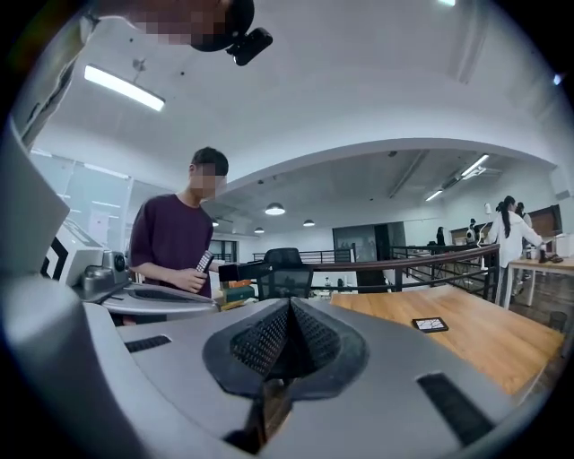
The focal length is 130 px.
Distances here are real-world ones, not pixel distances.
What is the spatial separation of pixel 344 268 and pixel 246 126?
250.6cm

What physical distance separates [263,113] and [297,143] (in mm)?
1018

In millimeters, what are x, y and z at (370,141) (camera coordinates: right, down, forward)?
(834, -899, 1110)

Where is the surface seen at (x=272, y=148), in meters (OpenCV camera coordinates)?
(-0.218, -1.064, 1.613)

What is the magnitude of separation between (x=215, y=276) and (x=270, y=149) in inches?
66.21

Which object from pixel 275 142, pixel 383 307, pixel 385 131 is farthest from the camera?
pixel 275 142

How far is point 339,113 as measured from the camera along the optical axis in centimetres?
128.8

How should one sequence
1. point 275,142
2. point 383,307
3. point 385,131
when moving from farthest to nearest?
point 275,142
point 385,131
point 383,307

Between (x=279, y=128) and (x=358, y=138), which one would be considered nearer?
(x=358, y=138)

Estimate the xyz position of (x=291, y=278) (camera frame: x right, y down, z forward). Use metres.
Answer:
(0.020, 0.434, 1.159)

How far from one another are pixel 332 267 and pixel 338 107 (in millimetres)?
1907

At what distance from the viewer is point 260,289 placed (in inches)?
45.78

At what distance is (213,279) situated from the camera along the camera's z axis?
127.0 centimetres

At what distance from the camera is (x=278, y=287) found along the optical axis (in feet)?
3.779

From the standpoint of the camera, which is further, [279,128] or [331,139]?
[279,128]

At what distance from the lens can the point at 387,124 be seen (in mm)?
1046

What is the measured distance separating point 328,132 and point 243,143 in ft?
4.307

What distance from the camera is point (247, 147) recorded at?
71.75 inches

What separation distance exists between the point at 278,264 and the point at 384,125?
182.1cm

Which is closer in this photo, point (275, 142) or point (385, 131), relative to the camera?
point (385, 131)

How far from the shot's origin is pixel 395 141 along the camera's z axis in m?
1.027

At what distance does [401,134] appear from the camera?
0.976 meters

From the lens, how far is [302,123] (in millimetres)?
1475
